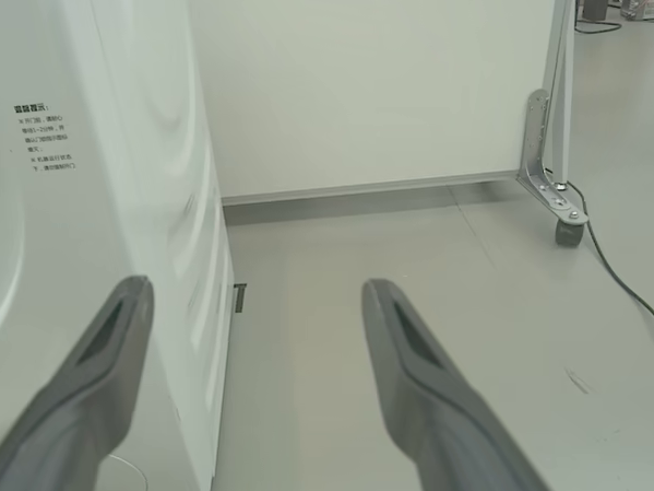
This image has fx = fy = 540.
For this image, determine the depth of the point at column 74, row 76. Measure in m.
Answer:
About 0.308 m from the camera.
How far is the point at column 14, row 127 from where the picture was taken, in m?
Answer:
Roughly 0.315 m from the viewpoint.
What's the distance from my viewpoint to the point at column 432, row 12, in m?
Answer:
Roughly 0.917 m from the viewpoint.
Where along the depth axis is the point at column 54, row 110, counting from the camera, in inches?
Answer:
The camera is 12.4 in from the point at column 54, row 110.
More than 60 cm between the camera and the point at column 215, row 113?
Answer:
Yes
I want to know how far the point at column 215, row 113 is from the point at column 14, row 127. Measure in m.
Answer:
Roughly 0.649 m.
